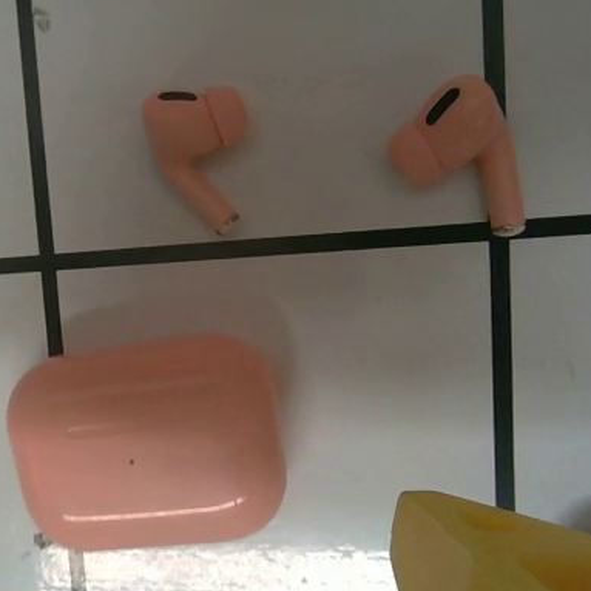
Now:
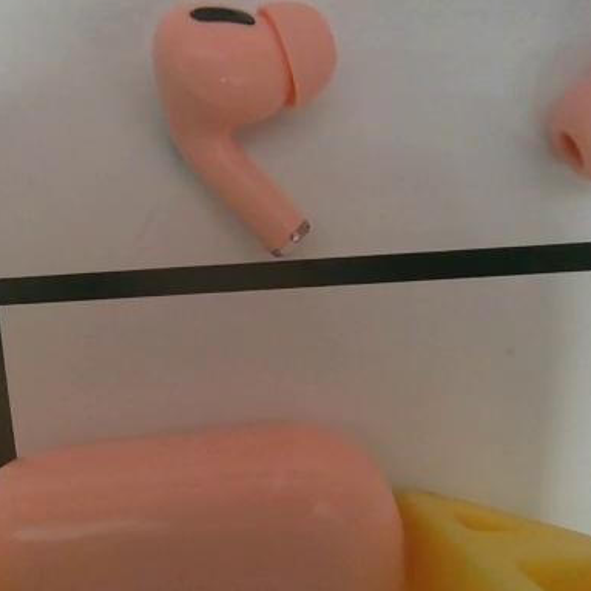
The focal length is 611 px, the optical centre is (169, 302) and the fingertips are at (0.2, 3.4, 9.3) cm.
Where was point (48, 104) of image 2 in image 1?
[87, 150]
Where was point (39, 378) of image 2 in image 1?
[79, 314]
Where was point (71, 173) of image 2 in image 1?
[100, 190]
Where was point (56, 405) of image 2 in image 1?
[89, 330]
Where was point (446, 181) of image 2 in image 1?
[329, 189]
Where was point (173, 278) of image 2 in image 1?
[160, 252]
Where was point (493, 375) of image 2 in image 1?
[365, 313]
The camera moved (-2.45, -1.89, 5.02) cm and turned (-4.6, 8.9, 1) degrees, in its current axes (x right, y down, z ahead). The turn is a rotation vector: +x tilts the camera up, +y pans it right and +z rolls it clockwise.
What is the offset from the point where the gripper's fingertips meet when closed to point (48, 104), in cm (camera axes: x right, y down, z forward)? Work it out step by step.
In image 1: (87, 150)
Lens distortion: small
Corrected for the turn = (87, 150) rotated by (4.6, -8.9, -1) degrees = (-19, 93)
Disparity in x = -19 − 48 = -67 px
Pixels from centre = -19 − 169 = -188 px
Depth = (focal length × move right − pixels from centre × move ahead) ÷ disparity = (611 × (-2.45) − (-188) × 5.02) ÷ (-67) = (-1496.95 − (-943.76)) ÷ (-67) = -553.19 ÷ (-67) = 8.3 cm
Right of the camera = (x − centre x) × depth ÷ focal length = (48 − 169) × 8.3 ÷ 611 = -1.6 cm
Down from the camera = (y − centre y) × depth ÷ focal length = (104 − 302) × 8.3 ÷ 611 = -2.7 cm
From the fingertips = (right, down, depth) − fingertips = (-1.6, -2.7, 8.3) − (0.2, 3.4, 9.3) = (-1.8, -6.1, -1.0) cm
Is that point where the fingertips would close? no
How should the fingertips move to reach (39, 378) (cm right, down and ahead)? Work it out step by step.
In image 1: (79, 314)
Lens distortion: small
Corrected for the turn = (79, 314) rotated by (4.6, -8.9, -1) degrees = (-22, 267)
Disparity in y = 267 − 378 = -111 px
Pixels from centre = 267 − 302 = -35 px
Depth = (focal length × move down − pixels from centre × move ahead) ÷ disparity = (611 × (-1.89) − (-35) × 5.02) ÷ (-111) = (-1154.79 − (-175.7)) ÷ (-111) = -979.09 ÷ (-111) = 8.8 cm
Right of the camera = (x − centre x) × depth ÷ focal length = (39 − 169) × 8.8 ÷ 611 = -1.9 cm
Down from the camera = (y − centre y) × depth ÷ focal length = (378 − 302) × 8.8 ÷ 611 = 1.1 cm
From the fingertips = (right, down, depth) − fingertips = (-1.9, 1.1, 8.8) − (0.2, 3.4, 9.3) = (-2.1, -2.3, -0.5) cm
Is that point where the fingertips would close? no
